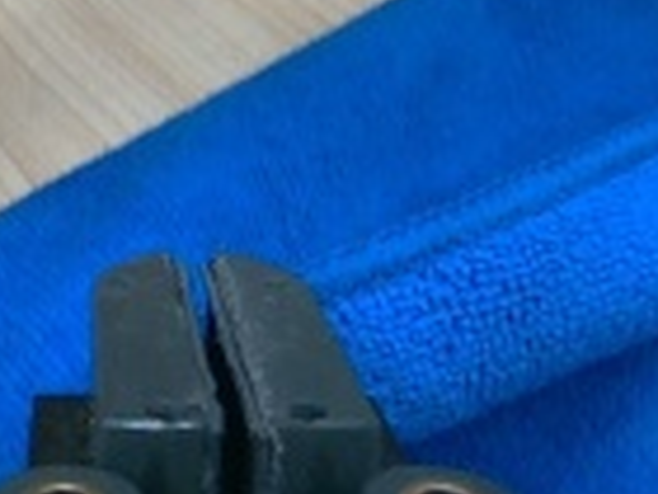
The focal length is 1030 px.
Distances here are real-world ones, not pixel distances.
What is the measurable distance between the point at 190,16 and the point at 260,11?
1.6cm

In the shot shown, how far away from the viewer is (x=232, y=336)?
0.092m

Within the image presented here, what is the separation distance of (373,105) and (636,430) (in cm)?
8.3

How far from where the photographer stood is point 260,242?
19.5cm

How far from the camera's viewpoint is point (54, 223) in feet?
0.615

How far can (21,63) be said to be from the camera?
0.224 metres

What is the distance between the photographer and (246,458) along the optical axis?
0.079 meters

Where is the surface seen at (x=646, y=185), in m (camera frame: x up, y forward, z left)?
(0.009, 0.165, -0.045)

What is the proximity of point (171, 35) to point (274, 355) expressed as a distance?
0.520 feet

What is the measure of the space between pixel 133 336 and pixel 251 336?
0.034 feet

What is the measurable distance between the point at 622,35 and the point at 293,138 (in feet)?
0.254

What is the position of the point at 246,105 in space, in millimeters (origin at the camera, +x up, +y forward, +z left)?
(29, 215, 18)

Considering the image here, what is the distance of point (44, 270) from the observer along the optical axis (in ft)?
0.592

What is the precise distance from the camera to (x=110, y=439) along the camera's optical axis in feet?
0.244

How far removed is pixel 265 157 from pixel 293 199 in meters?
0.011

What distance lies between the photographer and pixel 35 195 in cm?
19.3

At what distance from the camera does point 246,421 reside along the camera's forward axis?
80 millimetres

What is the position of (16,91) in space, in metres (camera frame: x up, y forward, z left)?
(0.035, 0.218, 0.069)
